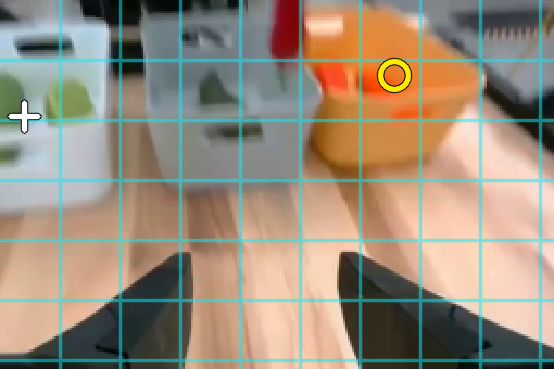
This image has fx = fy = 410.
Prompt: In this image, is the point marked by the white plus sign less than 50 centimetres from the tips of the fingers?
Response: Yes

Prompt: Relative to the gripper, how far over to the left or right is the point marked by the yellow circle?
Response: Right 17.2 centimetres

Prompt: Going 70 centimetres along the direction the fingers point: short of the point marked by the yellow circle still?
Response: No

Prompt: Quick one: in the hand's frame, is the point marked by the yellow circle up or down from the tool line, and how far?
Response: Up 2.8 centimetres

